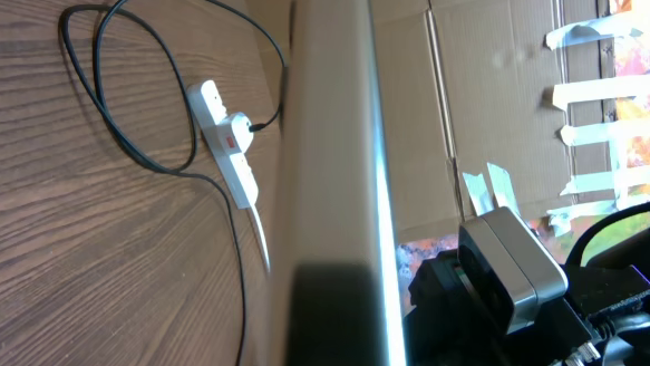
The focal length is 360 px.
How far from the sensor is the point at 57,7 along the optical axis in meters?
0.312

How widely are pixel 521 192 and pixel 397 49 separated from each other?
0.522 metres

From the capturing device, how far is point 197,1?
24.02 inches

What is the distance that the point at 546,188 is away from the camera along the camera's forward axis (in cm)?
98.1

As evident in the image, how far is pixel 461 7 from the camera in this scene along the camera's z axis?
0.869m

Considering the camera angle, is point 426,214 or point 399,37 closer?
point 399,37

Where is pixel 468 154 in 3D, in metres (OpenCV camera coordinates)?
(0.391, -0.077, 0.969)

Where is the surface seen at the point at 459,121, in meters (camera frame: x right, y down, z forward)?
(0.358, -0.164, 0.946)

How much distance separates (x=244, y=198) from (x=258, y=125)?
0.394ft

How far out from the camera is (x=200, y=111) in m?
0.513

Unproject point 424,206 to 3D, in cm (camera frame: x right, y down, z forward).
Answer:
(28.1, 6.8, 101.7)

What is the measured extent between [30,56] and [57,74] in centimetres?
2.2

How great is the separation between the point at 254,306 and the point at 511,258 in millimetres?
497

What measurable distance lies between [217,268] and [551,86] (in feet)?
2.987

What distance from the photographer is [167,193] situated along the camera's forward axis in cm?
41.6

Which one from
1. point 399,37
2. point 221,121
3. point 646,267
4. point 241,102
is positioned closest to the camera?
point 646,267

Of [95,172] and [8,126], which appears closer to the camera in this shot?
[8,126]

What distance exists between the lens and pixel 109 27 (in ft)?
1.224

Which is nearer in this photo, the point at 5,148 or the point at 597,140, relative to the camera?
the point at 5,148

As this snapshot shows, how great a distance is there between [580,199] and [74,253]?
114.8cm

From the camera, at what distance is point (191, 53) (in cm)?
54.7

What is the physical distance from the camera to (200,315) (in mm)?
430

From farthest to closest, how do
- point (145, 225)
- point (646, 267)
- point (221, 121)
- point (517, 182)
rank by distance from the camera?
point (517, 182) > point (221, 121) > point (145, 225) > point (646, 267)
